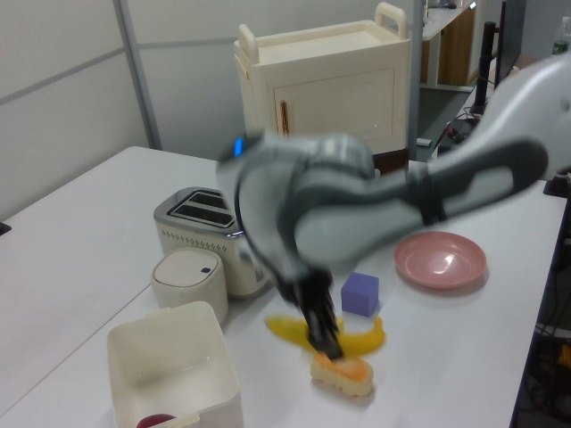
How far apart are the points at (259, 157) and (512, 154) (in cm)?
25.4
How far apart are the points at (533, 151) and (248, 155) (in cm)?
28.1
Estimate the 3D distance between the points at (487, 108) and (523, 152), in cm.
6.3
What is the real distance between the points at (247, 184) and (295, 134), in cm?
8.0
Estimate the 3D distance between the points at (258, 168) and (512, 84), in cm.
26.9
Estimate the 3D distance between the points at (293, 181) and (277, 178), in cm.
4.2
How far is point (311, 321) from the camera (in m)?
0.709
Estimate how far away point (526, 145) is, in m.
0.488
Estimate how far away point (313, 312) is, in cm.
70.7
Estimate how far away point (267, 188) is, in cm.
60.4
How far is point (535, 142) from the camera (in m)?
0.493
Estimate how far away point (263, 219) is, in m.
0.621
